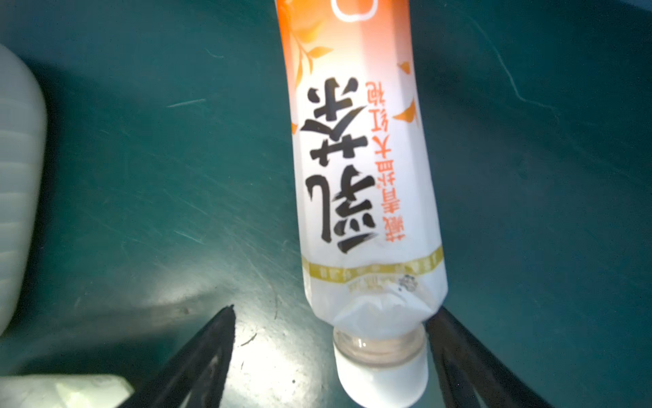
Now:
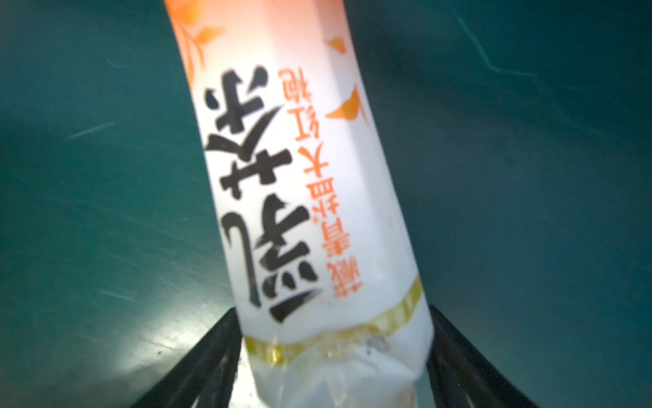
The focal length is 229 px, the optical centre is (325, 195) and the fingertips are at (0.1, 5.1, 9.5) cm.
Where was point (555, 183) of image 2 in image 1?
[560, 199]
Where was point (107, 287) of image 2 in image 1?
[182, 229]
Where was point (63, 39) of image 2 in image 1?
[175, 30]
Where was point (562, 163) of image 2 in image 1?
[568, 184]
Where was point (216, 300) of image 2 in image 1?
[267, 253]
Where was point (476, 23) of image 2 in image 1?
[511, 59]
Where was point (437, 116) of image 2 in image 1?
[469, 131]
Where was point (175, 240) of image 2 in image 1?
[241, 200]
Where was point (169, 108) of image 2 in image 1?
[251, 95]
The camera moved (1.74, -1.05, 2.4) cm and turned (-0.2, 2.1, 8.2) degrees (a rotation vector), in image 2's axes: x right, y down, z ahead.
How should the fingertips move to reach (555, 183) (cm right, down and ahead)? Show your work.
In image 1: (560, 199)
Lens distortion: small
Without the rotation = (560, 199) rotated by (0.2, -2.1, -8.2) degrees = (542, 166)
Parallax in y = 166 - 183 = -17 px
Pixels from centre = 166 - 195 = -29 px
Depth = (focal length * move down - pixels from centre * move ahead) / parallax = (229 * (-1.05) - (-29) * 2.4) / (-17) = (-240.45 - (-69.6)) / (-17) = -170.85 / (-17) = 10.0 cm
Right of the camera = (x - centre x) * depth / focal length = (555 - 325) * 10.0 / 229 = 10.0 cm
Down from the camera = (y - centre y) * depth / focal length = (183 - 195) * 10.0 / 229 = -0.5 cm
Offset = (right, down, depth) - fingertips = (10.0, -0.5, 10.0) - (0.1, 5.1, 9.5) = (9.9, -5.6, 0.5) cm
Between the fingers? no
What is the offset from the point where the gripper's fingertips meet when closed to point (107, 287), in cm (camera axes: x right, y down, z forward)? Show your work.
In image 1: (182, 229)
Lens distortion: small
Without the rotation = (182, 229) rotated by (0.2, -2.1, -8.2) degrees = (177, 250)
Parallax in x = 177 - 107 = 70 px
Pixels from centre = 177 - 325 = -148 px
Depth = (focal length * move right - pixels from centre * move ahead) / parallax = (229 * 1.74 - (-148) * 2.4) / 70 = (398.46 - (-355.2)) / 70 = 753.66 / 70 = 10.8 cm
Right of the camera ≈ -10.3 cm
Down from the camera ≈ 4.1 cm
Offset = (right, down, depth) - fingertips = (-10.3, 4.1, 10.8) - (0.1, 5.1, 9.5) = (-10.4, -1.0, 1.3) cm
Between the fingers? no
